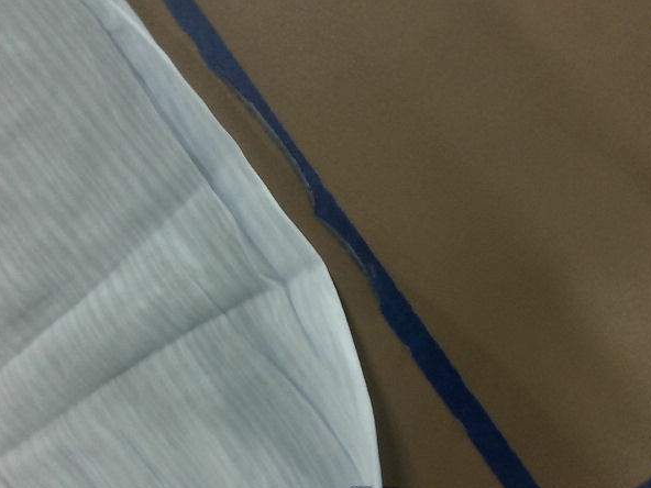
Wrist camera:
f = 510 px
[request] How far does the point at 388,132 lie from the point of view of this shot (cm)? Format: JSON
[reply] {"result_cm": 17.7}
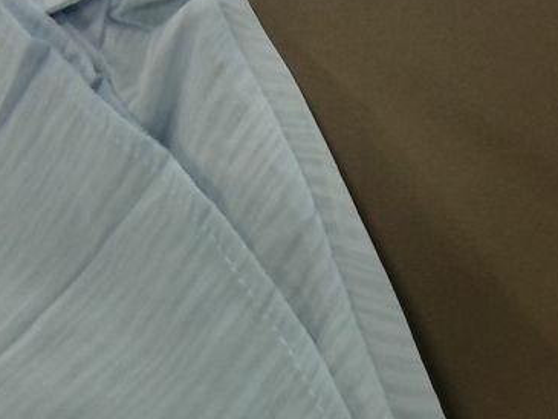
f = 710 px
[request] How far does the point at 61,80 lie from the point of view of this shot (cm)? Format: JSON
[reply] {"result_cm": 22.8}
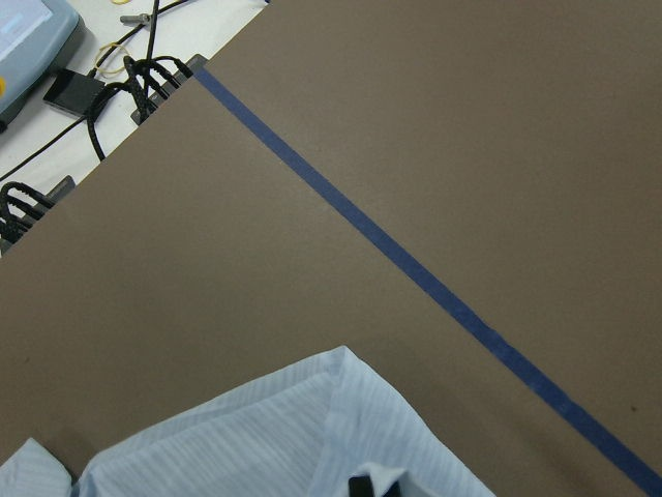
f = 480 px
[request] How far does the point at 233,272 lie from the point of view of this shot (cm)? Format: JSON
[reply] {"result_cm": 29.8}
